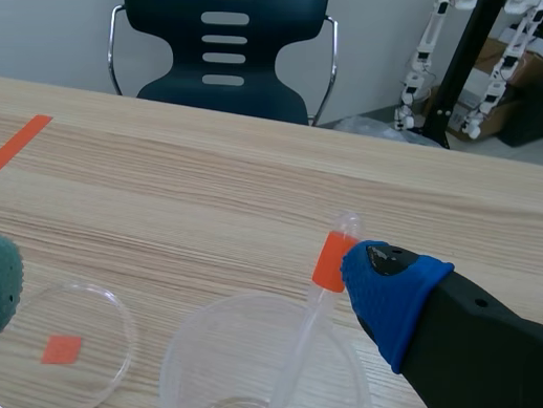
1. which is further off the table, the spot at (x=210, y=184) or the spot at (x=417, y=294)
The spot at (x=417, y=294).
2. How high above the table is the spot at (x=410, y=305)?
Around 16.3 cm.
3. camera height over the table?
Around 23.8 cm.
